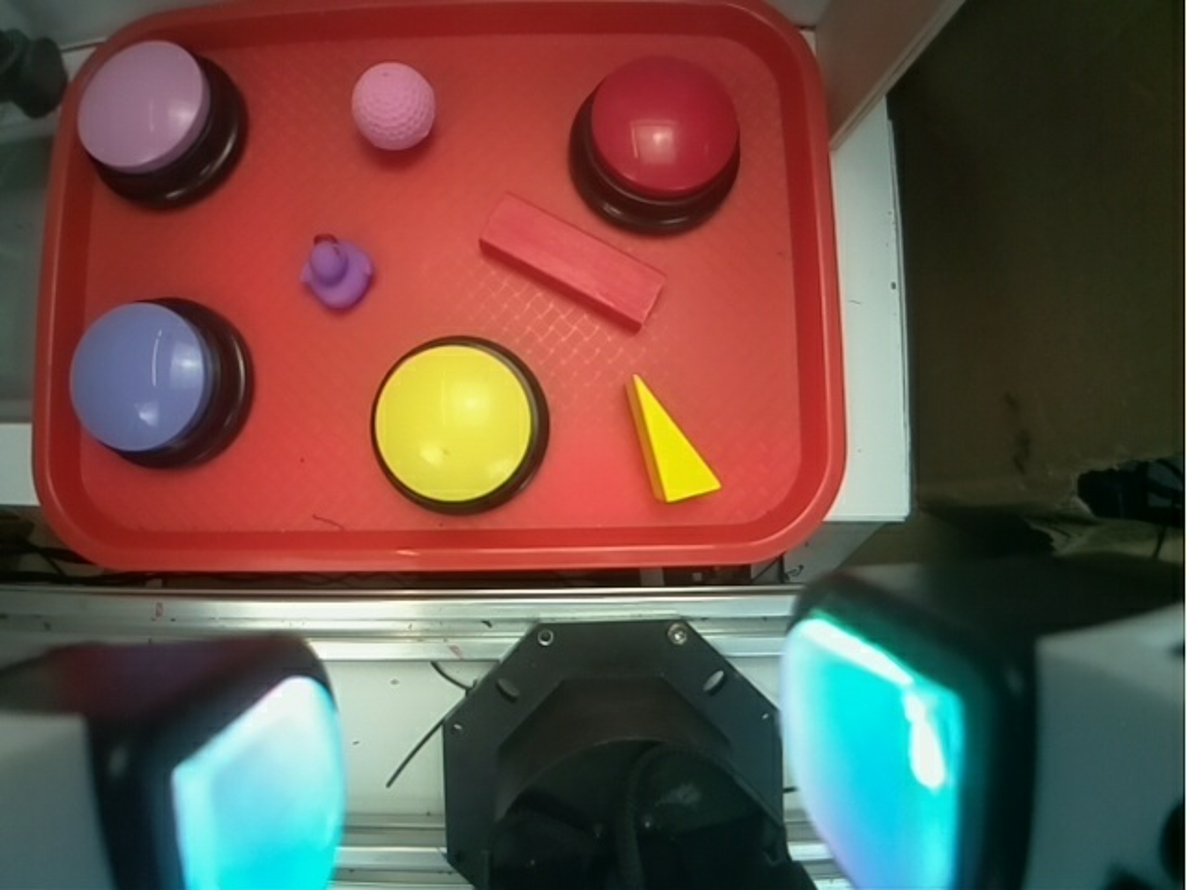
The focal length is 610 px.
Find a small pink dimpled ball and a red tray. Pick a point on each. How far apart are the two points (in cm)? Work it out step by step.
Small pink dimpled ball: at (392, 104), depth ≈ 27.8 cm
Red tray: at (779, 481), depth ≈ 30.8 cm
Difference in the image plane ≈ 25.9 cm
Depth difference = 30.8 - 27.8 = 3.0 cm
Distance = √(difference in the image plane² + depth difference²) = √(25.9² + 3.0²) = 26.1 cm
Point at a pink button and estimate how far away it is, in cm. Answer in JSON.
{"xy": [154, 117], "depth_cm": 27.7}
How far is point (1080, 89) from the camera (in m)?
0.234
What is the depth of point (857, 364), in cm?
31.5
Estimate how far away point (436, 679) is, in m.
0.296
